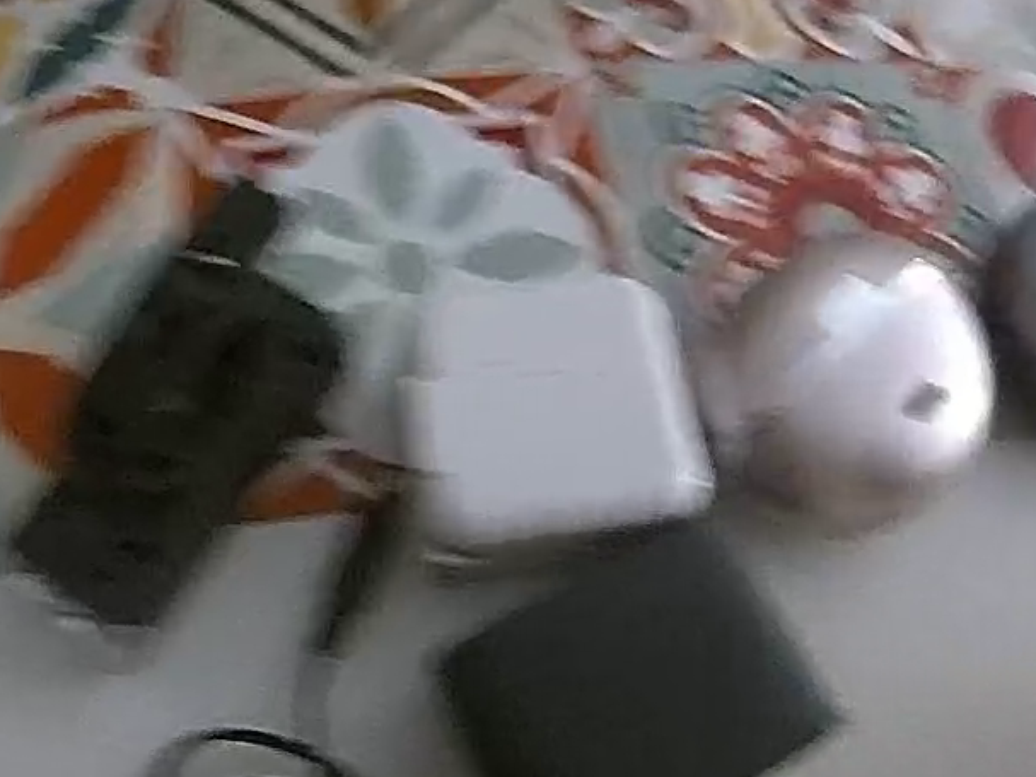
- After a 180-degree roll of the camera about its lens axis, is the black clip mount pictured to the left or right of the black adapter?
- right
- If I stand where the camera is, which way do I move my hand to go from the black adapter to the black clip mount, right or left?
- left
